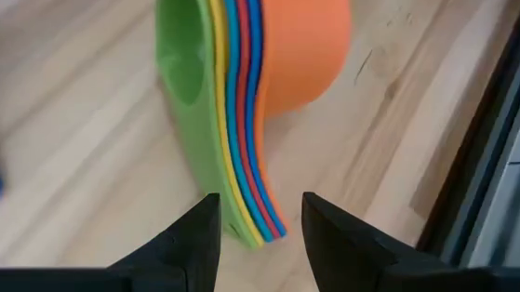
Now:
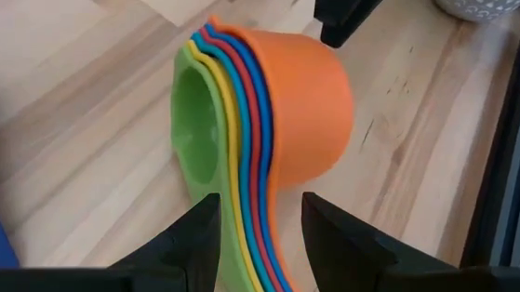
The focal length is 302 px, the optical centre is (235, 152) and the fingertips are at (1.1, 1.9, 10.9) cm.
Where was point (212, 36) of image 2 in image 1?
out of view
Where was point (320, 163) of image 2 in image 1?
[312, 85]
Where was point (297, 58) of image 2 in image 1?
out of view
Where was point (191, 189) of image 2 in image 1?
[177, 111]
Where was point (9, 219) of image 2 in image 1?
out of view
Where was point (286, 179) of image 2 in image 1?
[276, 103]
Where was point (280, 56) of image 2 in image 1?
out of view
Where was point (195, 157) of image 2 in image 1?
[181, 78]
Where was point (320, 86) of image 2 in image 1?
out of view
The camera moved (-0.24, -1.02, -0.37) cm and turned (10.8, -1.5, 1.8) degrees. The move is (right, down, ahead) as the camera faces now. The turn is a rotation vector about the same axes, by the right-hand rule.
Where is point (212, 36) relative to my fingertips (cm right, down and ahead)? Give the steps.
Match in image 1: out of view, so can't triangulate
Depth by eye ~ 13.3 cm
Right of the camera = (x - centre x) * depth / focal length = (212 - 235) * 13.3 / 302 = -1.0 cm
Down from the camera = (y - centre y) * depth / focal length = (36 - 152) * 13.3 / 302 = -5.1 cm
Offset = (right, down, depth) - fingertips = (-1.0, -5.1, 13.3) - (1.1, 1.9, 10.9) = (-2.1, -7.0, 2.4) cm
Between the fingers? no
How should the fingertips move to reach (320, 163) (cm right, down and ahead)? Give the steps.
Match in image 1: (312, 85)
Lens distortion: small
With the camera's turn undone = (312, 85) rotated by (-10.8, 1.5, -1.8) degrees = (317, 140)
Disparity in y = 140 - 163 = -23 px
Pixels from centre = 140 - 152 = -12 px
Depth = (focal length * move down - pixels from centre * move ahead) / disparity = (302 * (-1.02) - (-12) * (-0.37)) / (-23) = (-308.04 - 4.44) / (-23) = -312.48 / (-23) = 13.6 cm
Right of the camera = (x - centre x) * depth / focal length = (320 - 235) * 13.6 / 302 = 3.8 cm
Down from the camera = (y - centre y) * depth / focal length = (163 - 152) * 13.6 / 302 = 0.5 cm
Offset = (right, down, depth) - fingertips = (3.8, 0.5, 13.6) - (1.1, 1.9, 10.9) = (2.7, -1.4, 2.7) cm
Between the fingers? no
